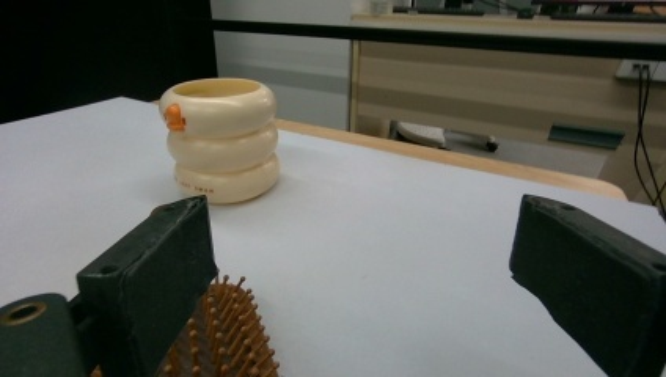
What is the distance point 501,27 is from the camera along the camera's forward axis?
115.1cm

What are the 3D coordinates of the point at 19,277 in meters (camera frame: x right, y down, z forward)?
(-0.214, 0.061, 0.232)

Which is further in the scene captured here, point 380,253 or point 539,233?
point 380,253

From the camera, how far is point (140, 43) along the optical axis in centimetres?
123.8

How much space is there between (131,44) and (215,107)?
1.21 meters

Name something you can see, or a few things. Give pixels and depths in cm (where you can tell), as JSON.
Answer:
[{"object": "brush bristles", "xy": [226, 333]}, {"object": "cup", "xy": [222, 140], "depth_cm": 28.9}]

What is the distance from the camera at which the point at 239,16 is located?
1640 mm

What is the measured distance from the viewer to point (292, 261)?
254 millimetres

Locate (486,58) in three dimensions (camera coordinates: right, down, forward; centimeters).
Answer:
(56.0, -47.0, 123.7)

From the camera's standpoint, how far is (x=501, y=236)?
0.933ft

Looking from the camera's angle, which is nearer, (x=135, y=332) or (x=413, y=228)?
(x=135, y=332)

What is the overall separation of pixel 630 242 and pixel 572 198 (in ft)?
1.05

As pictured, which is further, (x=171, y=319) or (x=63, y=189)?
(x=63, y=189)

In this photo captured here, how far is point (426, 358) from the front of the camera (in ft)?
0.61

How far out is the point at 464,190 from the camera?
353 mm

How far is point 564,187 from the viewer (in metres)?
0.39

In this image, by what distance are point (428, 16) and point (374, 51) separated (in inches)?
9.51

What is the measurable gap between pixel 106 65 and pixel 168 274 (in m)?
1.36
